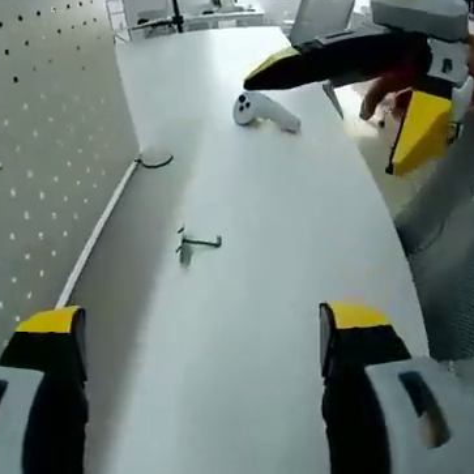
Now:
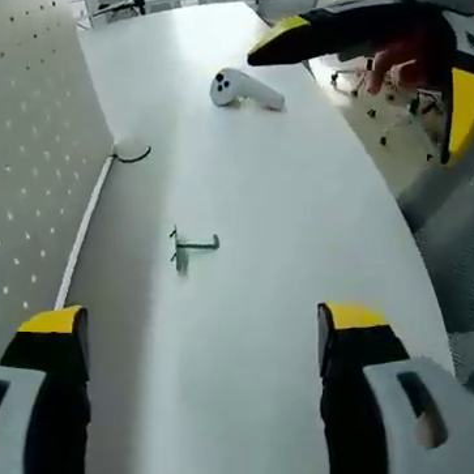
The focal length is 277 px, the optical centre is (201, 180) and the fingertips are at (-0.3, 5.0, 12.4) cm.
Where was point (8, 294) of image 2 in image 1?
[16, 283]
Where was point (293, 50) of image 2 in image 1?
[286, 77]
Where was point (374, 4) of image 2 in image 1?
[363, 35]
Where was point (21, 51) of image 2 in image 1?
[64, 60]
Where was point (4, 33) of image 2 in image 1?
[50, 43]
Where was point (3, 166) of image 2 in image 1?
[28, 168]
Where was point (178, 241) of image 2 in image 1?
[185, 236]
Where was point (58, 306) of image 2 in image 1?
[59, 303]
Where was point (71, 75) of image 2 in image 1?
[106, 84]
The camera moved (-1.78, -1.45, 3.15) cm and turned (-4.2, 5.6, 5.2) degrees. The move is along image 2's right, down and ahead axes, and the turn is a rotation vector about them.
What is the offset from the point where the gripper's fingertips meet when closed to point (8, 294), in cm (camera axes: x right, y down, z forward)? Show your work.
Same point in image 1: (16, 283)
Lens distortion: too large to triangulate
Depth ≈ 15.8 cm
Right of the camera ≈ -14.5 cm
Down from the camera ≈ 8.6 cm
Offset = (right, down, depth) − fingertips = (-14.5, 8.6, 15.8) − (-0.3, 5.0, 12.4) = (-14.2, 3.6, 3.4) cm
Would the fingertips close on that exact spot? no
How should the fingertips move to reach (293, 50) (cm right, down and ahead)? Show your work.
Same point in image 1: (286, 77)
Lens distortion: large, but it has little effect on this depth
Without the rotation = (286, 77) rotated by (4.2, -5.6, -5.2) degrees = (249, 50)
Shift in x = 249 − 293 = -44 px
Pixels from centre = 249 − 201 = 48 px
Depth = (focal length × move right − pixels from centre × move ahead) / shift = (277 × (-1.78) − 48 × 3.15) / (-44) = (-493.06 − 151.2) / (-44) = -644.26 / (-44) = 14.6 cm
Right of the camera ≈ 5.5 cm
Down from the camera ≈ -7.8 cm
Offset = (right, down, depth) − fingertips = (5.5, -7.8, 14.6) − (-0.3, 5.0, 12.4) = (5.8, -12.8, 2.2) cm
Would the fingertips close on that exact spot? no
